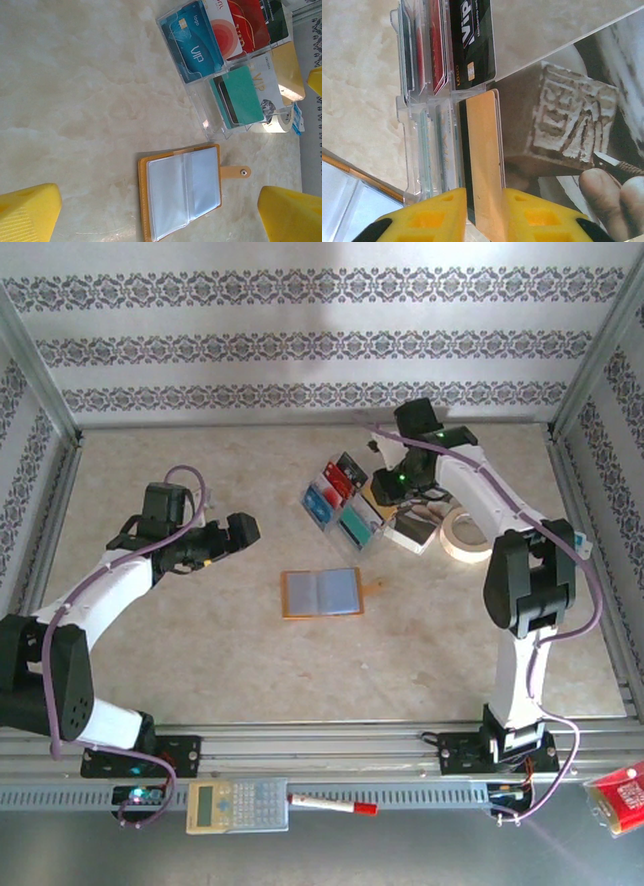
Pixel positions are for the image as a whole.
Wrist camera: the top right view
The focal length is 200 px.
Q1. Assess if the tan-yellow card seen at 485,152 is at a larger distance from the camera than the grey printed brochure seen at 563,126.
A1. Nope

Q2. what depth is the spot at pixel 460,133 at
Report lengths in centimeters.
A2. About 12.9 cm

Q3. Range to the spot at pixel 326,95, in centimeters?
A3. About 23.9 cm

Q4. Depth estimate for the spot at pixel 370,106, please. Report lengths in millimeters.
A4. About 233 mm

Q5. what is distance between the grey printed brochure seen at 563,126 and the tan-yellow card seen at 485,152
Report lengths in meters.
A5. About 0.091 m

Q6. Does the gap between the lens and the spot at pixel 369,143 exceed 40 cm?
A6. Nope

